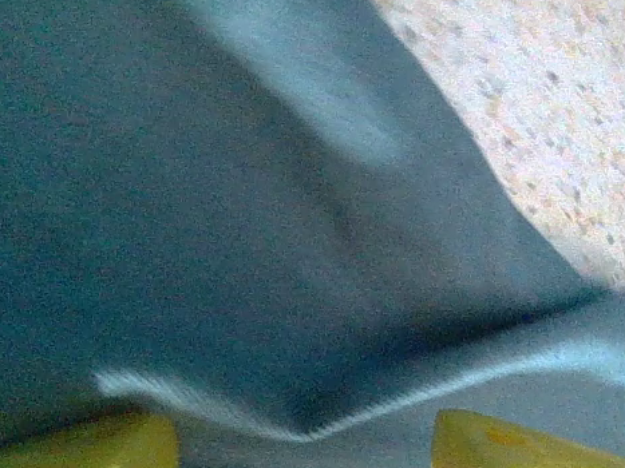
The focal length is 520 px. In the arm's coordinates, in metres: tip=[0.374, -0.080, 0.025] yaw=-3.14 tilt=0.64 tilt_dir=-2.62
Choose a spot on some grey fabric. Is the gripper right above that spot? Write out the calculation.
Grey fabric: pixel (171, 181)
Spot straight below the gripper: (264, 406)
Offset right in the image ≈ -0.017 m
Offset up in the image ≈ 0.046 m
Image right, in the arm's axes = (cos(yaw), sin(yaw)) = (cos(-3.14), sin(-3.14)) = (-1.000, -0.002)
Image up, in the arm's axes = (-sin(yaw), cos(yaw)) = (0.002, -1.000)
Move = offset right · image right + offset up · image up = -0.017 · (-1.000, -0.002) + 0.046 · (0.002, -1.000) = (0.017, -0.046) m
Goal = tip + move = (0.374, -0.080) + (0.017, -0.046) = (0.391, -0.126) m
Distance to move = √(0.017² + (-0.046)²) = 0.049 m
Lined up (within 0.02 m)? 0.049 ≥ 0.02, so no
